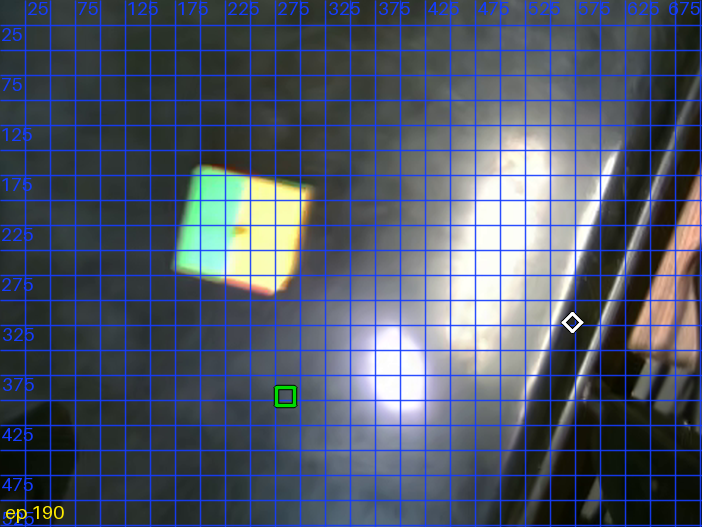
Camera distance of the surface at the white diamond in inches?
The camera is 10.7 inches from the surface at the white diamond.
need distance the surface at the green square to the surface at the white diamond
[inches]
They're about 6.5 inches apart.
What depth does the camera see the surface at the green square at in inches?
11.2 inches from the camera.
